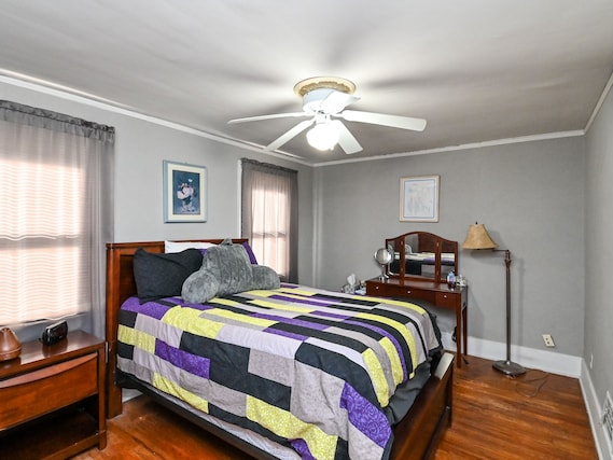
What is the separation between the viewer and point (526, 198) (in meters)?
3.60

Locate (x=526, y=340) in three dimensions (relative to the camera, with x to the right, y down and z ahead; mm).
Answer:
(2225, 1127, 3608)

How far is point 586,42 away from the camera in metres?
1.73

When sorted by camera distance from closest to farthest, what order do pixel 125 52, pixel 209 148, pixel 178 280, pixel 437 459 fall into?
1. pixel 125 52
2. pixel 437 459
3. pixel 178 280
4. pixel 209 148

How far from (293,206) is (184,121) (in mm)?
1820

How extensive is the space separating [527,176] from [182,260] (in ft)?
11.2

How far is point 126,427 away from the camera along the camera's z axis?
7.82 feet

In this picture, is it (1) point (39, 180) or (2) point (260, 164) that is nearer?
(1) point (39, 180)

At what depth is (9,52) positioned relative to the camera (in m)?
1.78

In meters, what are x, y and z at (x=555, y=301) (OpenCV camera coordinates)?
(2.42, 0.69, 3.47)

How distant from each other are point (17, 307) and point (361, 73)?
2553 mm

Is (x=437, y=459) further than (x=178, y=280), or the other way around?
(x=178, y=280)

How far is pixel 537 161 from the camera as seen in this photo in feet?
11.6

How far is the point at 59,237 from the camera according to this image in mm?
2293

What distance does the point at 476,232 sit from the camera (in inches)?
143

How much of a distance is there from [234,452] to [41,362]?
1248 millimetres

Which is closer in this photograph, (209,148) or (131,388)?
(131,388)

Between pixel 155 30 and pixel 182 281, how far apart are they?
1694mm

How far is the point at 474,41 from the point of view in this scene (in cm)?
170

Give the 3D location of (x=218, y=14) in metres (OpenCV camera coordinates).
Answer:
(-0.38, -0.92, 1.46)

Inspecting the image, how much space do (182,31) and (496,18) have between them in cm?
139

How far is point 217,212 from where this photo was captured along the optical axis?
3.51 m

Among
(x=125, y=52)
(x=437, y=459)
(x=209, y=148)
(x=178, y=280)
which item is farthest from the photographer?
(x=209, y=148)
